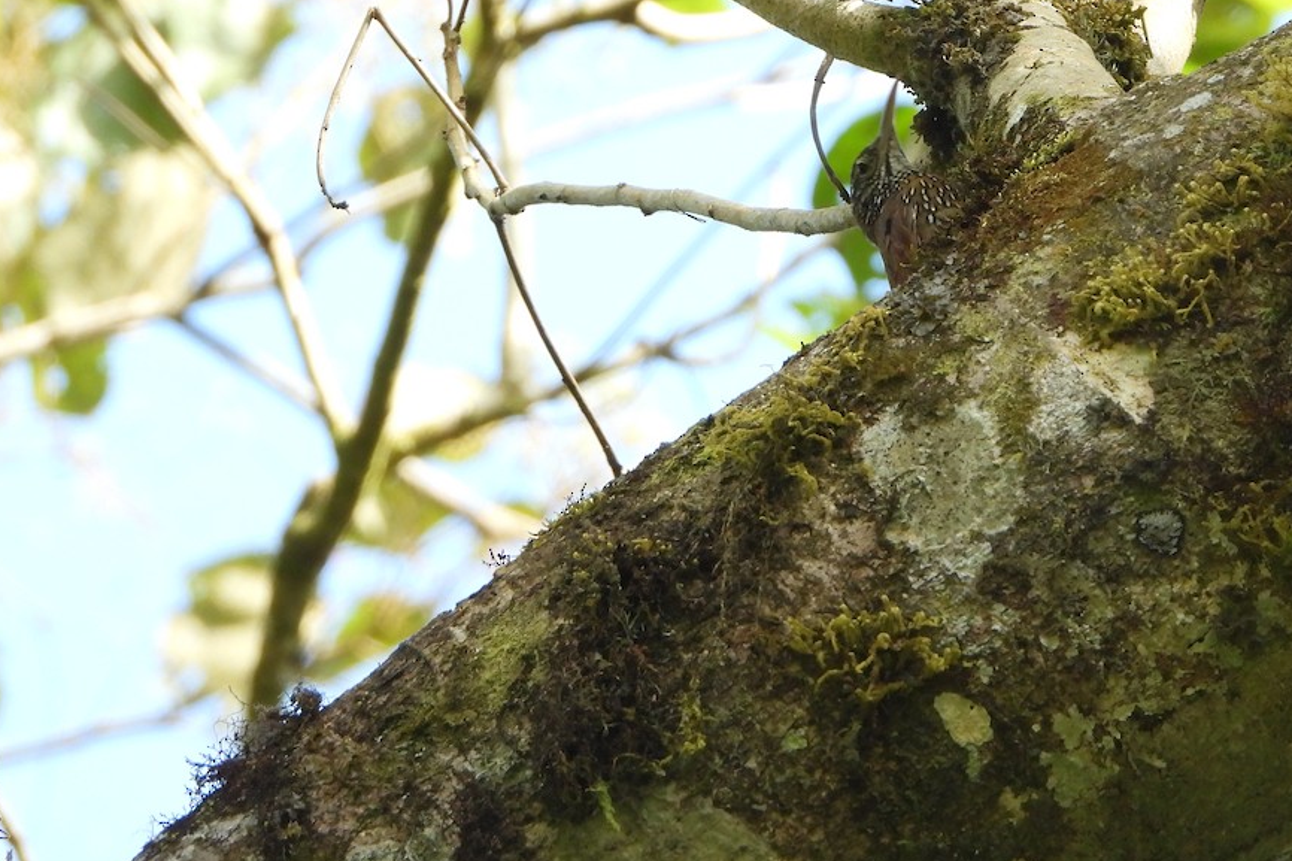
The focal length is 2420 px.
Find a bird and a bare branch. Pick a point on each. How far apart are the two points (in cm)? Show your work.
Bird: pixel (897, 197), depth: about 106.0 cm
Bare branch: pixel (670, 203), depth: about 116.4 cm
Offset across the image: about 10.9 cm
Depth offset = 116.4 - 106.0 = 10.4 cm
Straight-line distance = sqrt(offset across the image^2 + depth offset^2) = sqrt(10.9^2 + 10.4^2) = 15.1 cm
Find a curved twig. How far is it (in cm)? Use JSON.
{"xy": [815, 130], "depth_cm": 122.7}
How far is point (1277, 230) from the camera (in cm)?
90.4
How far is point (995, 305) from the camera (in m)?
0.937
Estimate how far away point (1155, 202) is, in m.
0.939
